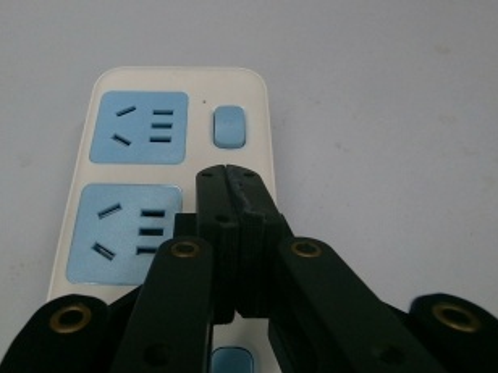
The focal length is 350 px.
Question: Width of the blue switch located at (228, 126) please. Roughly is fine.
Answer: 11 millimeters

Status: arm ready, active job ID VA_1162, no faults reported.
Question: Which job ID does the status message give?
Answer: The active job ID is VA_1162.

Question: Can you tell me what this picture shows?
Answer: A black robotic gripper with brass-coloured rings at its joints is held over a white power strip with blue socket panels, on a plain pale grey surface.

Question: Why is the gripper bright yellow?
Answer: It isn't yellow; it's black.

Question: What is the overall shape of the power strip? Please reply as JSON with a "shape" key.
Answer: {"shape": "rectangle with rounded corners"}

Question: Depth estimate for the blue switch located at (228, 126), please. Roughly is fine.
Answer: 131 millimeters

